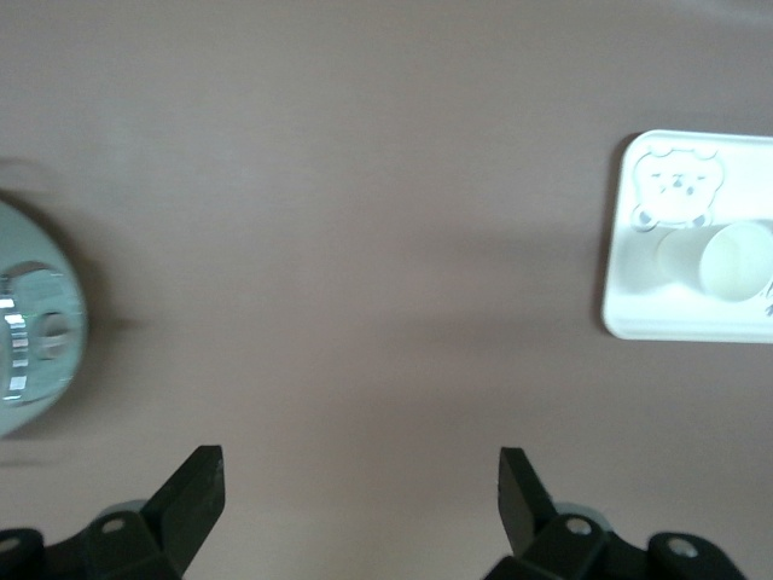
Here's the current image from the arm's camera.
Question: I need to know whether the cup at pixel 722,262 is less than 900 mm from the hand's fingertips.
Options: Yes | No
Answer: Yes

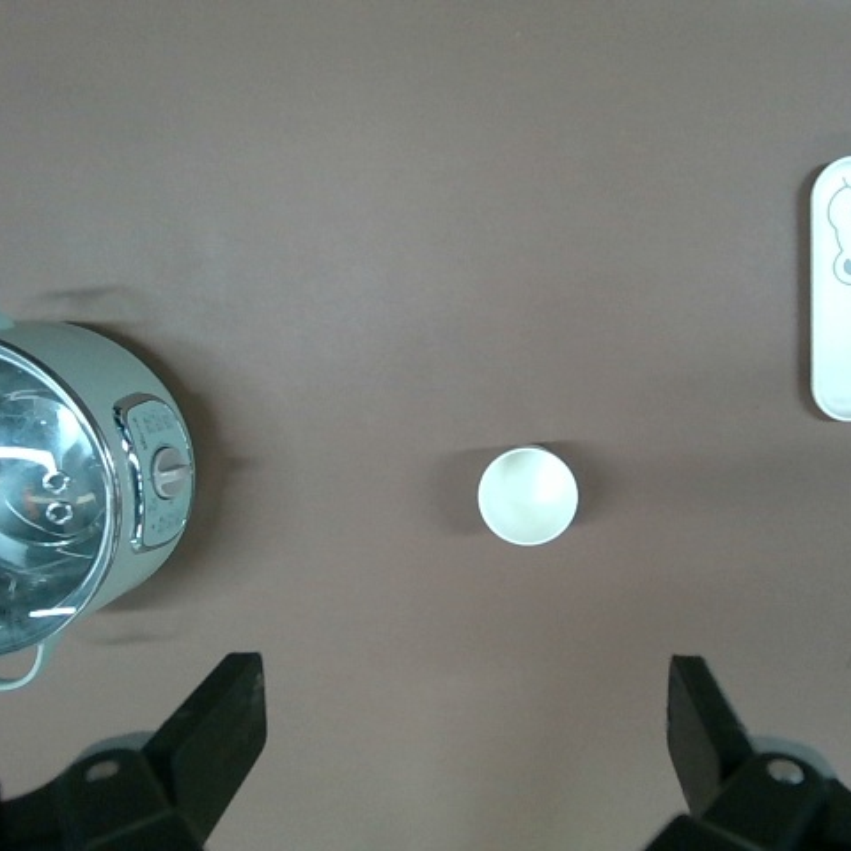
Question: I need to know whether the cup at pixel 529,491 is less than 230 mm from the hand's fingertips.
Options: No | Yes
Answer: No

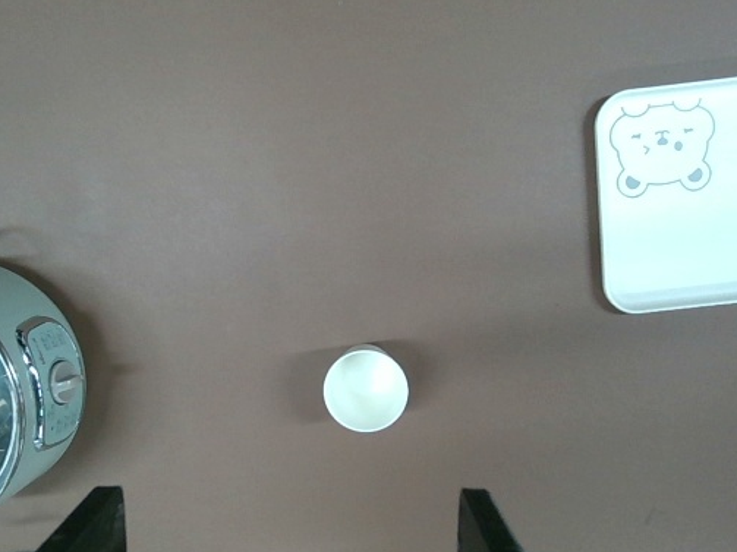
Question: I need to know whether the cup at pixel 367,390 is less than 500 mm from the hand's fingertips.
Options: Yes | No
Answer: Yes

